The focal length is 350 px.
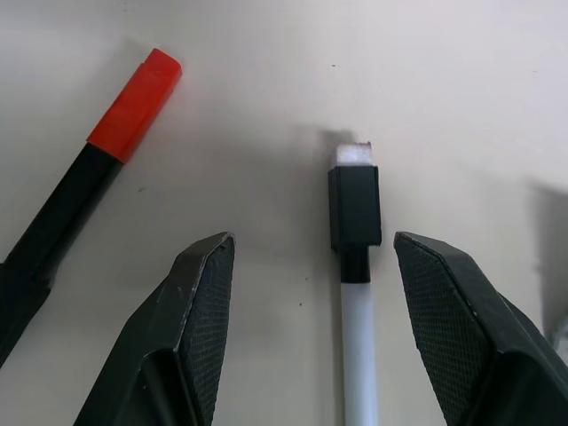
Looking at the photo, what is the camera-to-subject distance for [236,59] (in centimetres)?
11.7

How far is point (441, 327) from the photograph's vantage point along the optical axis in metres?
0.074

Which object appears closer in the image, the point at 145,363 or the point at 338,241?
the point at 145,363

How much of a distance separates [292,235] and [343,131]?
4.0 centimetres

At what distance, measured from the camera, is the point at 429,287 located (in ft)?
0.271

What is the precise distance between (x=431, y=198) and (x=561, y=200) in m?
0.051

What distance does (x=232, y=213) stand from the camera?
0.361ft

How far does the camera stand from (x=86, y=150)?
102 millimetres

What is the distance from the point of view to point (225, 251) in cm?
10.2

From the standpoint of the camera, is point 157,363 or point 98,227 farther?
point 98,227

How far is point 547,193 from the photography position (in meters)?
0.125

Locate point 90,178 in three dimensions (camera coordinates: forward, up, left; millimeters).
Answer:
(103, 10, 57)

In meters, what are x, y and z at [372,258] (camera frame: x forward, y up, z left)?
(0.114, -0.015, -0.029)

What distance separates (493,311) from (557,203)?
89 millimetres

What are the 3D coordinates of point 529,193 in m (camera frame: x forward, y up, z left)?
(0.124, 0.008, -0.088)

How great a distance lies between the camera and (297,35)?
4.78 inches

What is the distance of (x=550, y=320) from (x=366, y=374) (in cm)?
6.8

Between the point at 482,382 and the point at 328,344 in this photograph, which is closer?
the point at 482,382

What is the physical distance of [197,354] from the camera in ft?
0.219

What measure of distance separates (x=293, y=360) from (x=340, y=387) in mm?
18

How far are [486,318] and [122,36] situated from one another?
0.128 m
